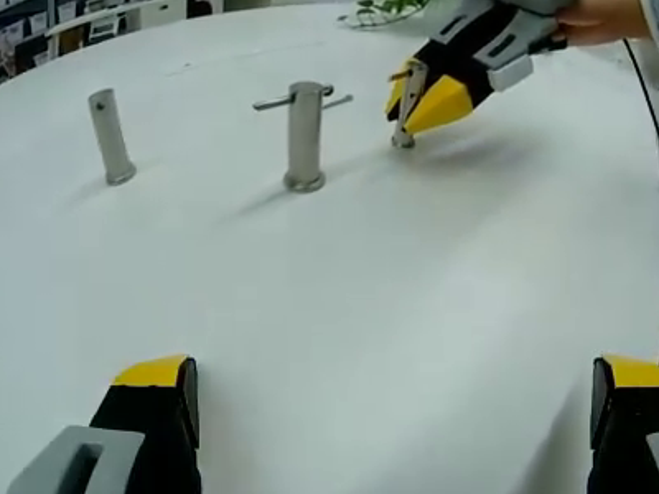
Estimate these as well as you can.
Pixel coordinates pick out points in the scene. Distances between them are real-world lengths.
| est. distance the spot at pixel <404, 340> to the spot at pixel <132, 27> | 330.4 centimeters |
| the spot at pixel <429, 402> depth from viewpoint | 12.2 centimeters |
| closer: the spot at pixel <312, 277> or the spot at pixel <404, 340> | the spot at pixel <404, 340> |
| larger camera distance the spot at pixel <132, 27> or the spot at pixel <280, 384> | the spot at pixel <132, 27> |
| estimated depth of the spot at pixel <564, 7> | 15.6 centimeters |
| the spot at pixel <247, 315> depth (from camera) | 15.1 centimeters |
